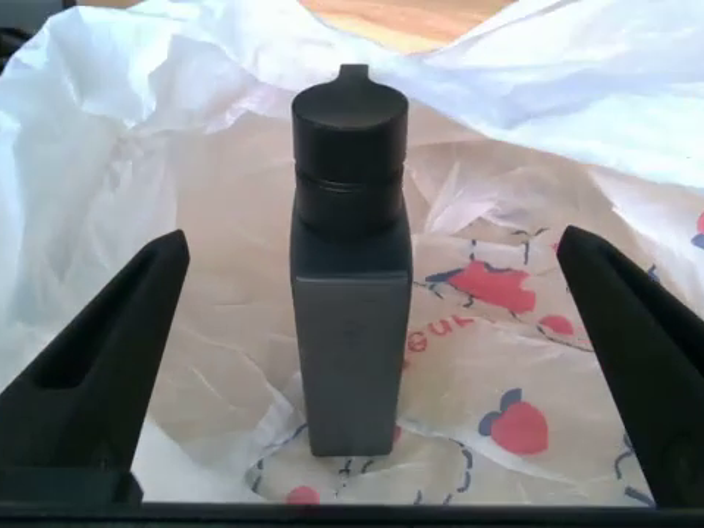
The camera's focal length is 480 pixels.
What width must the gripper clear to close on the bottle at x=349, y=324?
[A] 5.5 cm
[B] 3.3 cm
B
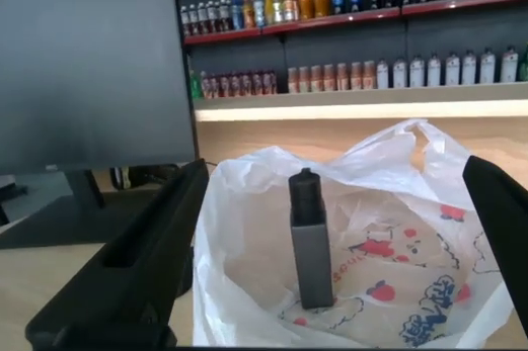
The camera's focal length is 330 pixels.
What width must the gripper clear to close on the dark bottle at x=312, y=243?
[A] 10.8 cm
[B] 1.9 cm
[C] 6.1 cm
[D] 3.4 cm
D
